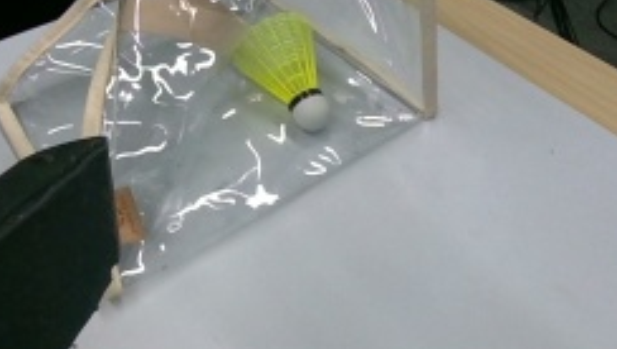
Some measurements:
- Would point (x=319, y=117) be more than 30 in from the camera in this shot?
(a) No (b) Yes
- (a) No
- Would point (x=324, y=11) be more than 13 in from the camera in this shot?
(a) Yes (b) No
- (a) Yes
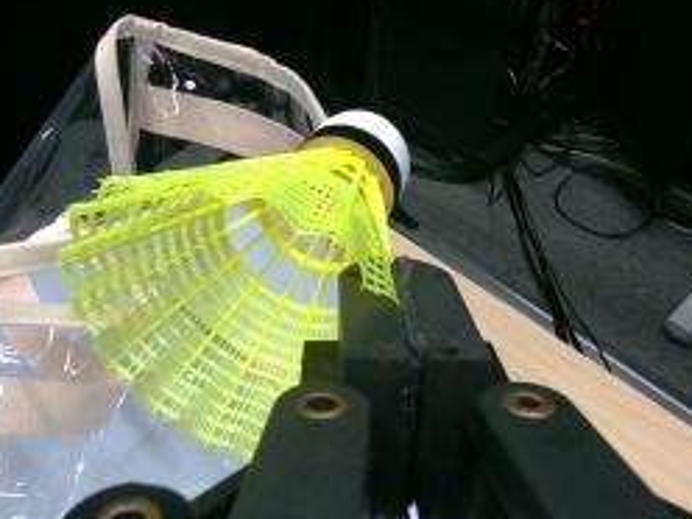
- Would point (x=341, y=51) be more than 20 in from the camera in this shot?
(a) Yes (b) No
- (a) Yes
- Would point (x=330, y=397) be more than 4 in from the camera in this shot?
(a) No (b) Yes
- (a) No
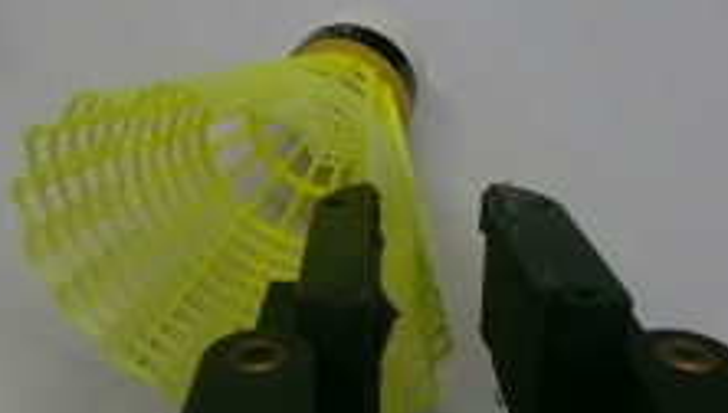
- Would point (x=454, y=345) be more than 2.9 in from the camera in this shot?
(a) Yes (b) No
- (a) Yes
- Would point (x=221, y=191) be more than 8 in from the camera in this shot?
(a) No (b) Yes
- (a) No
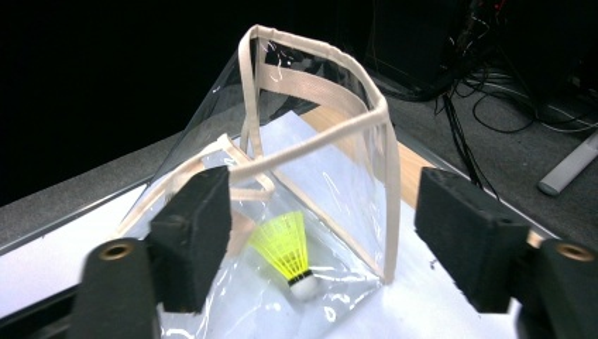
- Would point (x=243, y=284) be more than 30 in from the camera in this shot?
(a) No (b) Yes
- (a) No
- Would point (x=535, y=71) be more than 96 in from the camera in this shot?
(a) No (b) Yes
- (a) No
